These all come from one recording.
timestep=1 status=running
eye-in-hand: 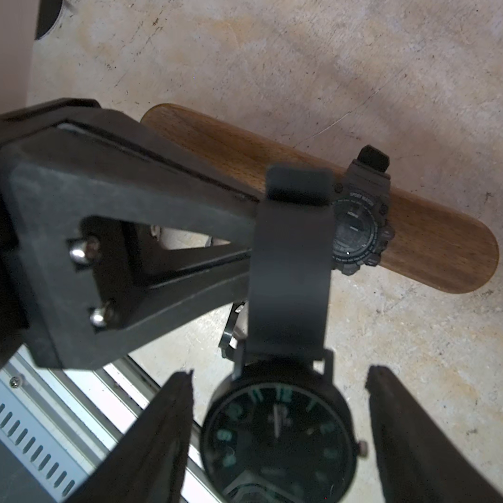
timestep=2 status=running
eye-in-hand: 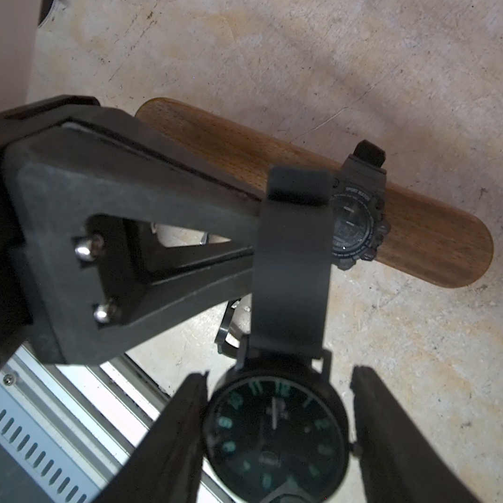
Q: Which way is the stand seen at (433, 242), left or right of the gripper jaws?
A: right
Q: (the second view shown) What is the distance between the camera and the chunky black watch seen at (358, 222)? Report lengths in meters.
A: 0.191 meters
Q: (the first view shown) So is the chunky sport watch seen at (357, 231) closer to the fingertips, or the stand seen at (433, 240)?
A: the chunky sport watch
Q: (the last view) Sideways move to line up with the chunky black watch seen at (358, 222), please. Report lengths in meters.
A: 0.048 meters right
